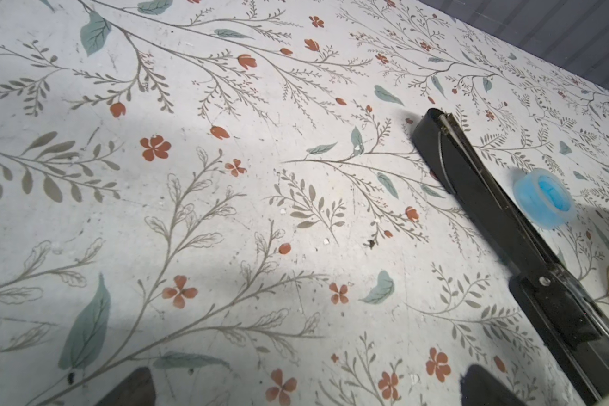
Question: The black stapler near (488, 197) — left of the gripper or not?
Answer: No.

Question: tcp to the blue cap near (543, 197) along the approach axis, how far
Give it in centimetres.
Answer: 18.1 centimetres.

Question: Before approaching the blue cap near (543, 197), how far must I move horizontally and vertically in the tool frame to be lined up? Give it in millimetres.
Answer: 208 millimetres to the right, then 27 millimetres down.

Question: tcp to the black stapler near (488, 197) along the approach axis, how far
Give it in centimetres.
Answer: 14.6 centimetres.

